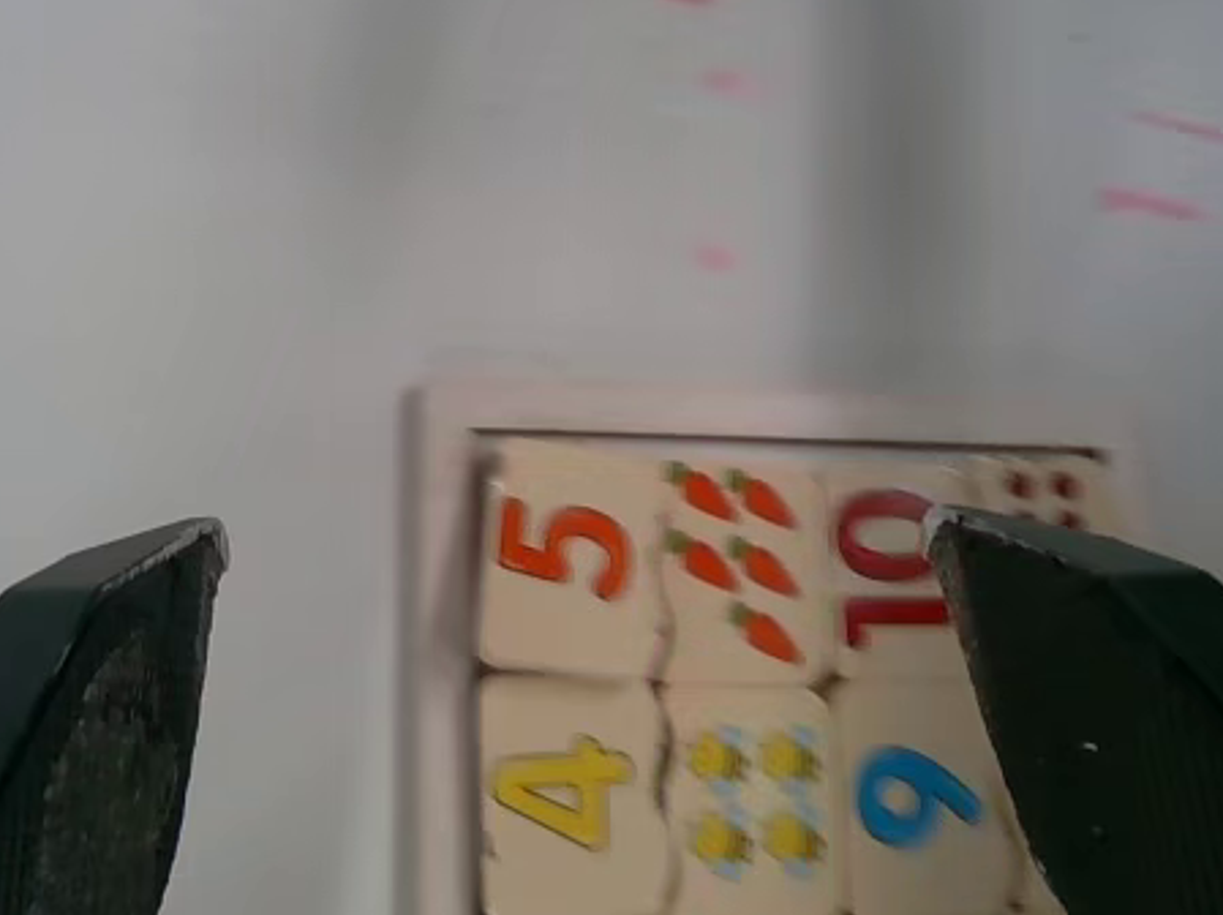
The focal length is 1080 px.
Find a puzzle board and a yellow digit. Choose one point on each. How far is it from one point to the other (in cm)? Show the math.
Puzzle board: at (717, 853), depth ≈ 15.9 cm
Yellow digit: at (524, 780), depth ≈ 15.8 cm
Difference across the image ≈ 3.1 cm
Depth difference = 15.9 - 15.8 = 0.1 cm
Straight-line distance = √(difference across the image² + depth difference²) = √(3.1² + 0.1²) = 3.1 cm
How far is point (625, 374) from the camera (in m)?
0.181
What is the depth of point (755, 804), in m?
0.161
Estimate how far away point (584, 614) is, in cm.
16.6
